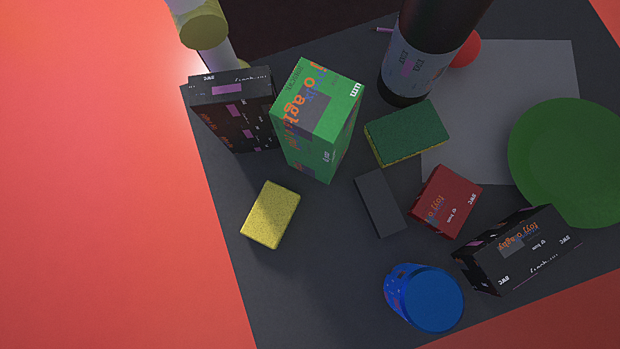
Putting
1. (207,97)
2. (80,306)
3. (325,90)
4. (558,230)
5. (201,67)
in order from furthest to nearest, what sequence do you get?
(201,67) > (80,306) > (558,230) > (207,97) > (325,90)

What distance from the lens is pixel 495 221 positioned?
498 millimetres

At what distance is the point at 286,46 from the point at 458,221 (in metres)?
0.834

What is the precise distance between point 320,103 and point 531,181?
381mm

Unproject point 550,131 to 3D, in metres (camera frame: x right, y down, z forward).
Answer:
(0.382, -0.069, 0.522)

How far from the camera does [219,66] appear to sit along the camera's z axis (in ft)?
1.497

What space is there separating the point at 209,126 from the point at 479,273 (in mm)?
396

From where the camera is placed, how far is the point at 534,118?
0.515 meters

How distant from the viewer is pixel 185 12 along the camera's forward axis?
0.351 metres

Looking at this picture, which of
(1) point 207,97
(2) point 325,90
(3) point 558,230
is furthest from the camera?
(3) point 558,230

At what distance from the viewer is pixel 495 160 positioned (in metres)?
0.519

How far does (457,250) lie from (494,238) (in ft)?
0.215

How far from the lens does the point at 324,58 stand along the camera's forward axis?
1.863ft

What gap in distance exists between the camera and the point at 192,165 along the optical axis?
4.119 ft

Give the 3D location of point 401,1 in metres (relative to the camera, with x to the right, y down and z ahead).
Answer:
(0.298, -0.563, 1.067)

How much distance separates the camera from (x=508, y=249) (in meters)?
0.418

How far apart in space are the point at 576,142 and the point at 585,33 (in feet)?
0.669

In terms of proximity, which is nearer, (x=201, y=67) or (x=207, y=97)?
(x=207, y=97)

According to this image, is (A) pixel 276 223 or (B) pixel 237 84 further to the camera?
(A) pixel 276 223

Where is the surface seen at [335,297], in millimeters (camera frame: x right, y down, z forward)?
(38, 180, 482)

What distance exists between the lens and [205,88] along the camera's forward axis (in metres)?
0.358

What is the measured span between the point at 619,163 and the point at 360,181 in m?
0.398
